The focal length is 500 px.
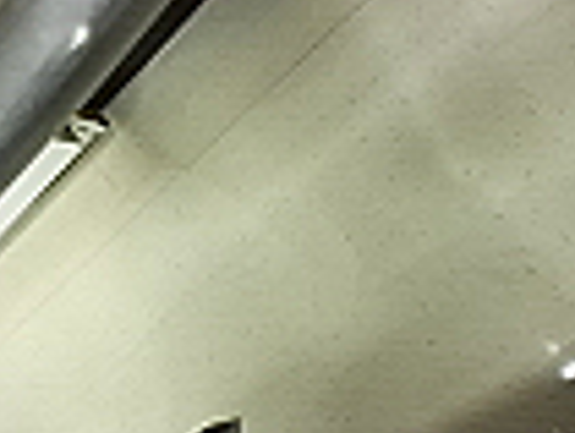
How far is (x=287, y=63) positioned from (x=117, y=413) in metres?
0.652

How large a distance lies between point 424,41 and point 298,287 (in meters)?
0.392

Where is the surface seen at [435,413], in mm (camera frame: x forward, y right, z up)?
(631, 195, -260)

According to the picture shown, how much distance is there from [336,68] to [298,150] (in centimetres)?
13.2

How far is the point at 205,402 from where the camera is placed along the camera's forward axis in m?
0.791

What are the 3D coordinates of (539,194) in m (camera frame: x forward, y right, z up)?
(0.597, 0.316, 0.028)

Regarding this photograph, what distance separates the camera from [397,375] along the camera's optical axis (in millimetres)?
659

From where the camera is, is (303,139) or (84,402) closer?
(303,139)

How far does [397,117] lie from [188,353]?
49.3 centimetres

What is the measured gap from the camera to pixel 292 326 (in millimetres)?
734

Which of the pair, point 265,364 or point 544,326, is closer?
point 544,326

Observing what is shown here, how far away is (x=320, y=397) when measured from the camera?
706 mm

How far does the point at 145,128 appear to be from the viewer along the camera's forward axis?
874 mm

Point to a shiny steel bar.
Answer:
(8, 95)

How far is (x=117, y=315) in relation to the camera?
2.879ft

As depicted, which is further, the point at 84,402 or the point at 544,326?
the point at 84,402

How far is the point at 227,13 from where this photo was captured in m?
0.815

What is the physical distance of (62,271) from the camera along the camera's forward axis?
940mm
